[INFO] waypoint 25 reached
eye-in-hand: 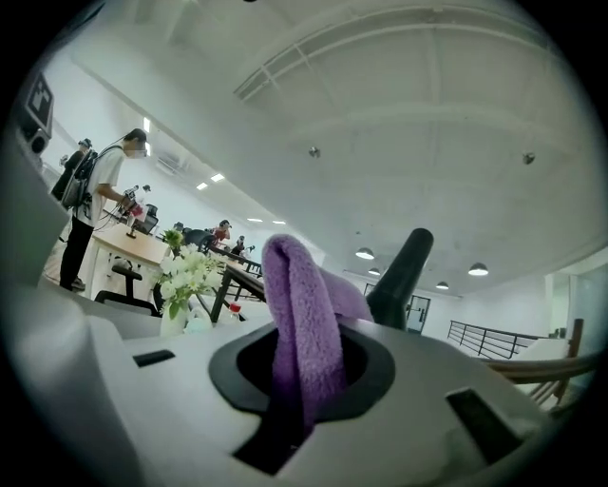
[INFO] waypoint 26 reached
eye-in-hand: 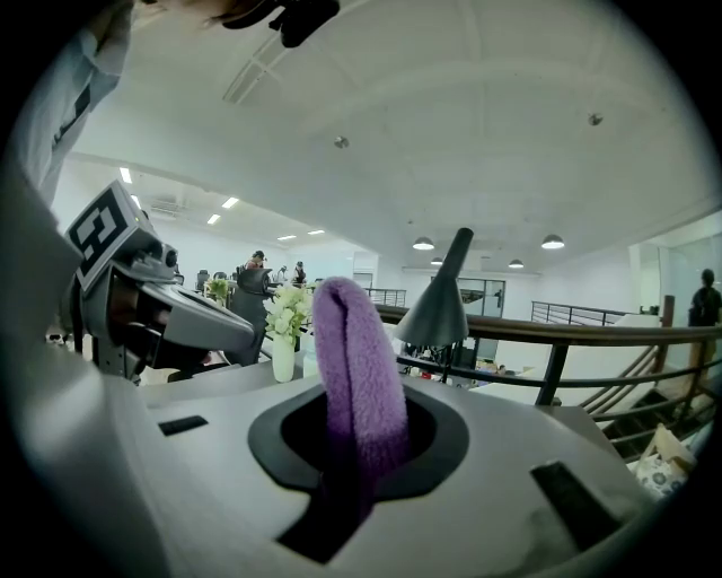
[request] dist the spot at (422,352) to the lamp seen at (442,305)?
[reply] 8.40 m
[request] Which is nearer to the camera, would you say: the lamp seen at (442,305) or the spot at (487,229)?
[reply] the lamp seen at (442,305)
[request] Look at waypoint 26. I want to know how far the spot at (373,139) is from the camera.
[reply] 2.28 m
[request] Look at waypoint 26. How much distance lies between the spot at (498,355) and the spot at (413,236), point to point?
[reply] 6.56 m
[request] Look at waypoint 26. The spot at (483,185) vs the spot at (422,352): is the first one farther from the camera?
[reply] no
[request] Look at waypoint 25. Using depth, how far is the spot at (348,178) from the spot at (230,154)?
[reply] 2.45 m
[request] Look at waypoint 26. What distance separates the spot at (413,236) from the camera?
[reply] 5.65 m
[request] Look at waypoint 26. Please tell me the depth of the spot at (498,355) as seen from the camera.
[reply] 6.07 m
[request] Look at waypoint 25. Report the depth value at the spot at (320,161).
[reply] 2.85 m
